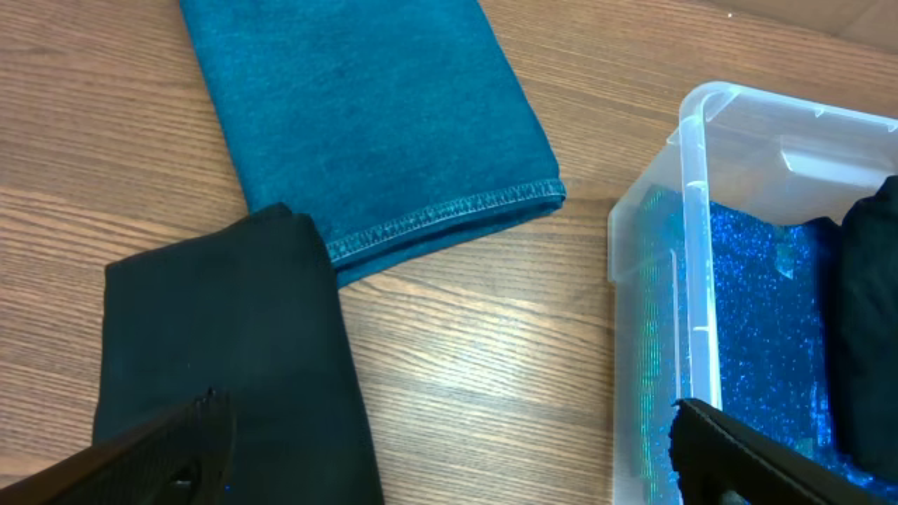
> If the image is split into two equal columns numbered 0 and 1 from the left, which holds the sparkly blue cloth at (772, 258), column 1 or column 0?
column 1
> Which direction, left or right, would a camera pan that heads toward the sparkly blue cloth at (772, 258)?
right
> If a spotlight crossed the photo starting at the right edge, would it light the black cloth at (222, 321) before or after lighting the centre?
after
